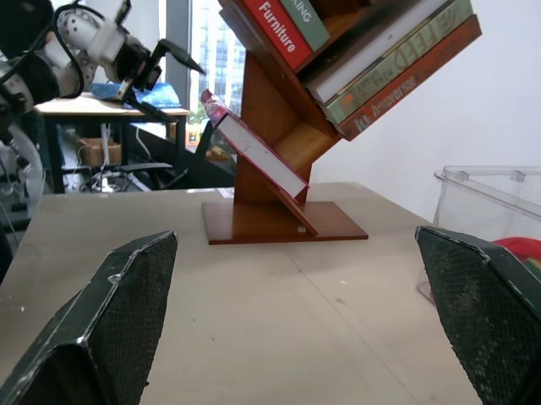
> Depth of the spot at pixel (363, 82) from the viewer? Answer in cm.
About 46.8 centimeters
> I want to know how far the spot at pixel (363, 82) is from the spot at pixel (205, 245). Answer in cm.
About 34.2 centimeters
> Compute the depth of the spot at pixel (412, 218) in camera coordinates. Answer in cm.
About 71.2 centimeters
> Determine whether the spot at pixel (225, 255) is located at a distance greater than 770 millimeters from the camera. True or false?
False
